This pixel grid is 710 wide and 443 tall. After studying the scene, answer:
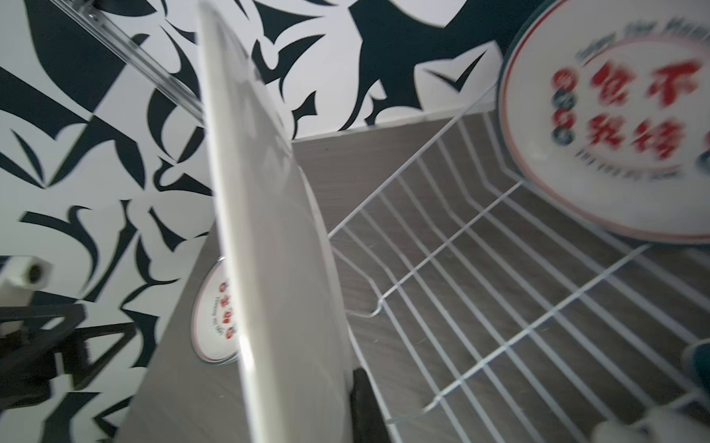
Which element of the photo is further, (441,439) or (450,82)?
(450,82)

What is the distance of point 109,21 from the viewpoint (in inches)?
20.61

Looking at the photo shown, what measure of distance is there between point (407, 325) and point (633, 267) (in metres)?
0.215

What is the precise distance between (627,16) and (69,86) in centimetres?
80.2

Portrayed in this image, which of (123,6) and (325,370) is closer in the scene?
(325,370)

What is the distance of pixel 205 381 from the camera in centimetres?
46.2

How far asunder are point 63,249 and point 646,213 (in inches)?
33.82

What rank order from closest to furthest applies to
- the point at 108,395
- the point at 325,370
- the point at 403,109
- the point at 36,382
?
the point at 325,370
the point at 36,382
the point at 403,109
the point at 108,395

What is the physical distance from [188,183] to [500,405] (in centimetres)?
76.5

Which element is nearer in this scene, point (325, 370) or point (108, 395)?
point (325, 370)

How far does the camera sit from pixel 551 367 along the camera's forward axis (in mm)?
246

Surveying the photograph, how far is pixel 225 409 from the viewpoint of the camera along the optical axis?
41.2 centimetres

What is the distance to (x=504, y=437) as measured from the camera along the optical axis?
0.791 feet

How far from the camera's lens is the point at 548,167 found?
0.270m

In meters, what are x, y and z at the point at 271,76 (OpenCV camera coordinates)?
(-0.168, -0.267, 0.529)

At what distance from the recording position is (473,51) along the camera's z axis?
36.8 centimetres

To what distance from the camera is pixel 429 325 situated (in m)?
0.314

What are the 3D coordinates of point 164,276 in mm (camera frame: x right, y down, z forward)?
(-483, 131, 649)

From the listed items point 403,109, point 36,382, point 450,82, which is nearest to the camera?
point 36,382

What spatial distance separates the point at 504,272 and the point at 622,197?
0.367 ft

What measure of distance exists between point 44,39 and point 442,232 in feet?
2.517

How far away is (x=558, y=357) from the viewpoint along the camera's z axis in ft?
0.809

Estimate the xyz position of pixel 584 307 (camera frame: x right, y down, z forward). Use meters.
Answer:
(0.208, 0.074, 0.253)
